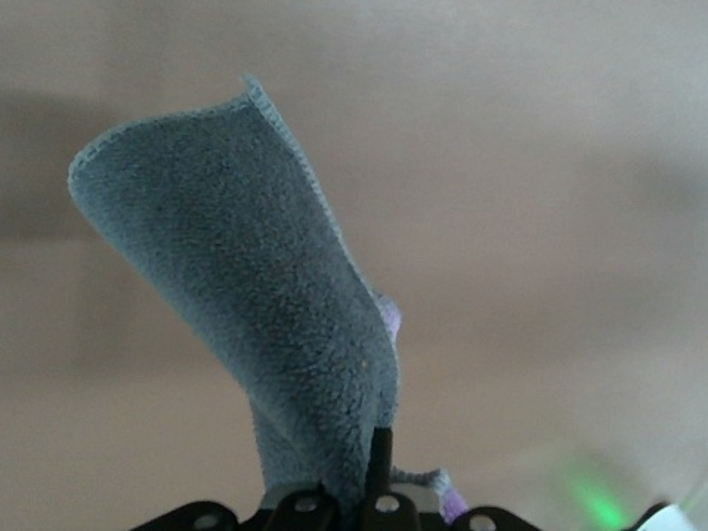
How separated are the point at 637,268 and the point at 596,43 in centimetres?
27.5

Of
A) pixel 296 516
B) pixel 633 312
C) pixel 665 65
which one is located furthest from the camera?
pixel 633 312

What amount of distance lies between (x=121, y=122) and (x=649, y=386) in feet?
2.418

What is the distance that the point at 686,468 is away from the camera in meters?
0.984

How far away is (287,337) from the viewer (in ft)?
0.487

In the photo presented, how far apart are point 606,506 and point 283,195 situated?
939mm

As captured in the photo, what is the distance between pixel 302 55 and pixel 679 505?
114.0 centimetres

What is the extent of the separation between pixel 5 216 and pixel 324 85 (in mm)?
191

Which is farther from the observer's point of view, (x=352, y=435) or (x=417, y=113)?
(x=417, y=113)

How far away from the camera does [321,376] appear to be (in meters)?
0.147

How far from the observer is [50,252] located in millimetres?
333

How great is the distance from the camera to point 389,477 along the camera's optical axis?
0.135m

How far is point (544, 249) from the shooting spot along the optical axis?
1.714ft

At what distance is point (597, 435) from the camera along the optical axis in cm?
75.4

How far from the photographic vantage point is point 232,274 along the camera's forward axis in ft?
0.492

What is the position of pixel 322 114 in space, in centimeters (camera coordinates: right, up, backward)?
(-1.9, 9.6, -36.5)

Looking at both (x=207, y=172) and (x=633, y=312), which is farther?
(x=633, y=312)

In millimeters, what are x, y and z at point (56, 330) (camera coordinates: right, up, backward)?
(-177, -39, -355)

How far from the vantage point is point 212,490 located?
47.5 cm

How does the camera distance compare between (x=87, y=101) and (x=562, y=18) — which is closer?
(x=87, y=101)

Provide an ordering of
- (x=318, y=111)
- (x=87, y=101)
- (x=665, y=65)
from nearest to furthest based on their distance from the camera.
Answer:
(x=87, y=101)
(x=318, y=111)
(x=665, y=65)

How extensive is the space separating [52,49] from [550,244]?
414mm

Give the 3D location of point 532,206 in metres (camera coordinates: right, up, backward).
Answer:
(0.156, 0.052, -0.489)
